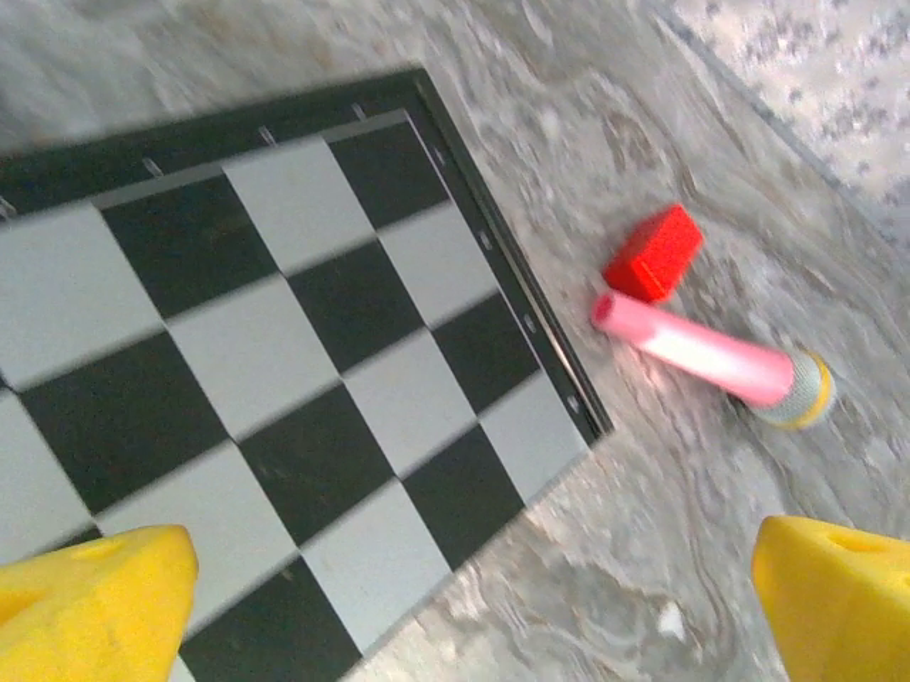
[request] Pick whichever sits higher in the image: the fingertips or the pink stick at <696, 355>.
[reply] In the image, the pink stick at <696, 355> appears higher than the fingertips.
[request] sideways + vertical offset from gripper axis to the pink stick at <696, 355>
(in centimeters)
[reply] Shift 13.0 centimeters to the right and 7.2 centimeters down.
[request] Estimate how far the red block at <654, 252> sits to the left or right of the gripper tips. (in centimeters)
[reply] 10.3 centimeters to the right, more or less.
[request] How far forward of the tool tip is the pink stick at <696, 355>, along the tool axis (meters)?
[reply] It's 0.216 meters.
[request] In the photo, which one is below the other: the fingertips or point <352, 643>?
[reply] Point <352, 643> appears below the fingertips in the photo.
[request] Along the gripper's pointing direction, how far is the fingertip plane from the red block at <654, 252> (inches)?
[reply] 9.2 inches more.
